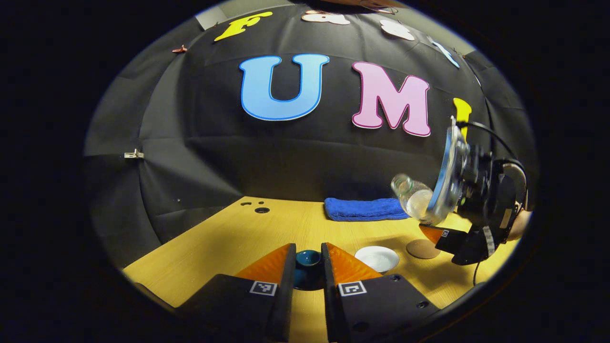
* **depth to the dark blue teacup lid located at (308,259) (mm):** 115
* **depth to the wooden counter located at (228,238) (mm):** 296
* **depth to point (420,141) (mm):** 445
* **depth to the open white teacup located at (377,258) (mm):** 190
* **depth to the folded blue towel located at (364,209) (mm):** 479
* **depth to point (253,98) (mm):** 425
